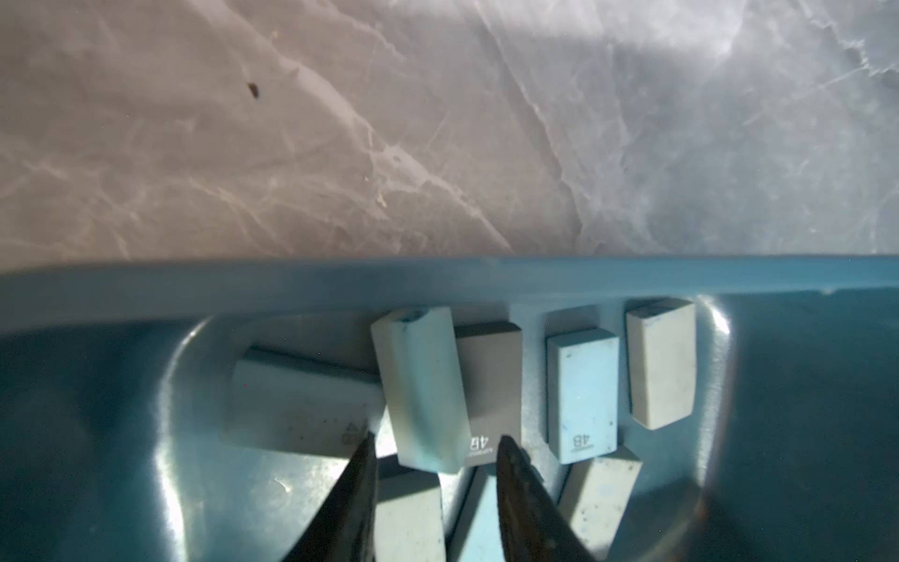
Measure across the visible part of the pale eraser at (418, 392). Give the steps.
True size: about 2.4 cm
Opposite edges: (385, 398), (463, 385)
Apparent size = sqrt((463 - 385)^2 + (398 - 385)^2) = 79 px
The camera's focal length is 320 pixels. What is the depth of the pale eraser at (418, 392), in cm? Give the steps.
Distance = focal length * true size / apparent size = 320 * 2.4 / 79 = 9.7 cm
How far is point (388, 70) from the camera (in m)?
0.094
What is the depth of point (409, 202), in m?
0.102
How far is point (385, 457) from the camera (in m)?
0.112
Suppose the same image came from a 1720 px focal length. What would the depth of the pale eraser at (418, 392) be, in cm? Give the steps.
Distance = focal length * true size / apparent size = 1720 * 2.4 / 79 = 52.3 cm
